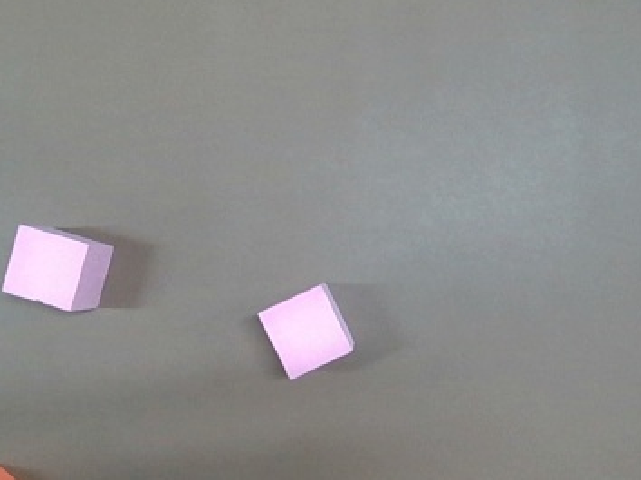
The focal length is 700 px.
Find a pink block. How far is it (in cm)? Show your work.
Pixel: (308, 332)
Endpoints: (291, 299), (323, 364)
Apparent size = √((323 - 291)² + (364 - 299)²) = 72 px
Physical size ≈ 6.1 cm
Distance from the camera = focal length · physical size / apparent size = 700 · 6.1 / 72 = 59.3 cm
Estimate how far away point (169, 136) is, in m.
0.644
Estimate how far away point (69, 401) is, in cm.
66.2
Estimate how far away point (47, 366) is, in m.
0.661
